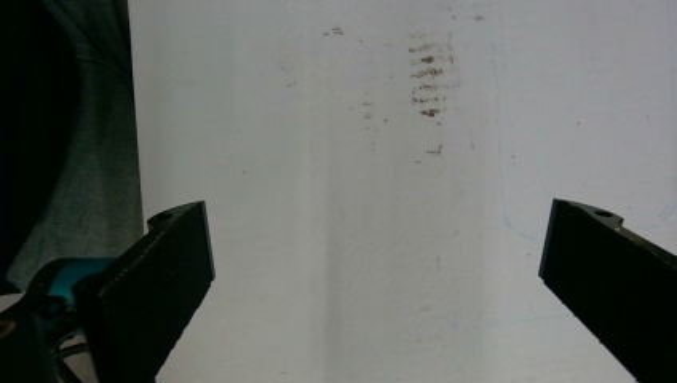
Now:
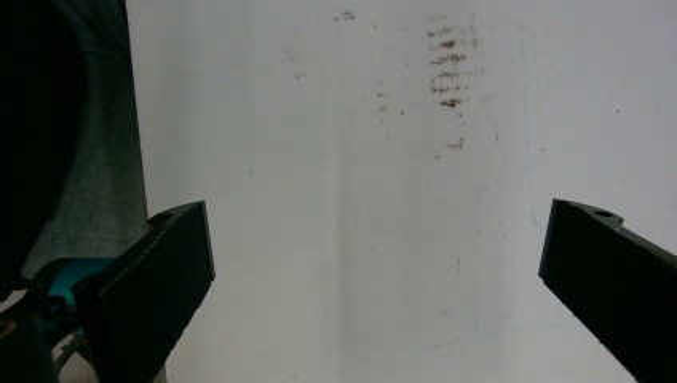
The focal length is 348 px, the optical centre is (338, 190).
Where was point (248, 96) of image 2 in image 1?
[242, 103]
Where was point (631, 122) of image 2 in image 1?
[590, 132]
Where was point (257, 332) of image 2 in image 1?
[248, 329]
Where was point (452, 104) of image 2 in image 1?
[431, 114]
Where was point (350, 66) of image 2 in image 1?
[338, 77]
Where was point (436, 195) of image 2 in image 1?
[417, 197]
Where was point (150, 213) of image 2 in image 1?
[147, 213]
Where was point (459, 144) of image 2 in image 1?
[437, 150]
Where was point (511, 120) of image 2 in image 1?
[485, 129]
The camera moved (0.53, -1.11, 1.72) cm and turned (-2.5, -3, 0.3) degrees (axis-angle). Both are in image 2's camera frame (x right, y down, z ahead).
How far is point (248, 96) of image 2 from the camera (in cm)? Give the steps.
Same point in image 1: (242, 103)
Lens distortion: small
Without the rotation = (242, 103) rotated by (2.5, 3, -0.3) degrees = (260, 88)
Parallax in x = 260 - 248 = 12 px
Pixels from centre = 260 - 338 = -78 px
Depth = (focal length * move right - pixels from centre * move ahead) / parallax = (348 * 0.53 - (-78) * 1.72) / 12 = (184.44 - (-134.16)) / 12 = 318.6 / 12 = 26.6 cm
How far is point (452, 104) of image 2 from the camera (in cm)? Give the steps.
Same point in image 1: (431, 114)
Lens distortion: small
Without the rotation = (431, 114) rotated by (2.5, 3, -0.3) degrees = (451, 96)
Parallax in y = 96 - 104 = -8 px, too small to triangulate
Depth by eye: about 27.2 cm
